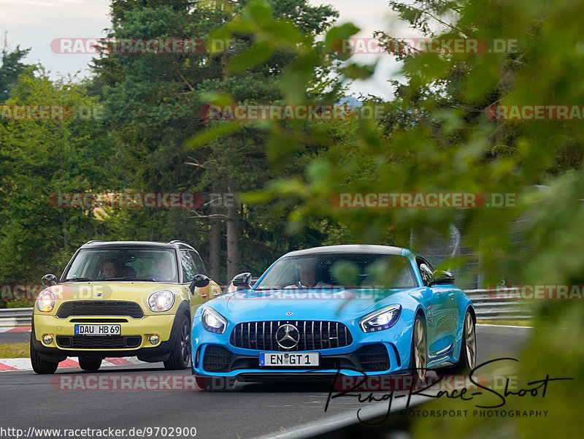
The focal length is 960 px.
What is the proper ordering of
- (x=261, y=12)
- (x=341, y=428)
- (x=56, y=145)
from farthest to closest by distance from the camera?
(x=56, y=145) → (x=341, y=428) → (x=261, y=12)

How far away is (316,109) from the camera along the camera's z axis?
65.7 inches

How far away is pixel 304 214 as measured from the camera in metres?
1.62

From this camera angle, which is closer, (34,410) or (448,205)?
(448,205)

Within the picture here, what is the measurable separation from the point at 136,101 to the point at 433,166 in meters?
40.6

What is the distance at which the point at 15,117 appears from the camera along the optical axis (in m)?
55.1

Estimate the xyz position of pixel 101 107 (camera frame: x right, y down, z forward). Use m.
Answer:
(-8.35, -4.91, 41.97)

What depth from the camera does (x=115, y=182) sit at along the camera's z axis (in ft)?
190

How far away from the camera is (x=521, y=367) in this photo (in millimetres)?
1348

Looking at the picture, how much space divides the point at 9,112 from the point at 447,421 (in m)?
54.4

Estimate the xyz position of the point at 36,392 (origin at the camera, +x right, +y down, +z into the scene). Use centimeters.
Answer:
(-271, 183, 1013)

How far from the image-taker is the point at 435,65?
1.51 meters

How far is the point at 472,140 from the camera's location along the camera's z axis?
1572 mm

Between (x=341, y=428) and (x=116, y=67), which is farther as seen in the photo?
(x=116, y=67)

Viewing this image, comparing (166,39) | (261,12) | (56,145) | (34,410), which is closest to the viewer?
(261,12)

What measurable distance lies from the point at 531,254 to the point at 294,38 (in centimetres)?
48

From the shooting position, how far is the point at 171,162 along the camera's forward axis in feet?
156

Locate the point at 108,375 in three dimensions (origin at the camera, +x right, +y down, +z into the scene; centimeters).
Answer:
(-237, 201, 1236)

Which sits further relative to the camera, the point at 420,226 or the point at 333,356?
the point at 333,356

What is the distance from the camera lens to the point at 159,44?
42.2 meters

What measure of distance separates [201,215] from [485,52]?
47.4 m

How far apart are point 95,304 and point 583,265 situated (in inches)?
452

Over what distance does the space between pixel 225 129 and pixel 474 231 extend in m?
0.44
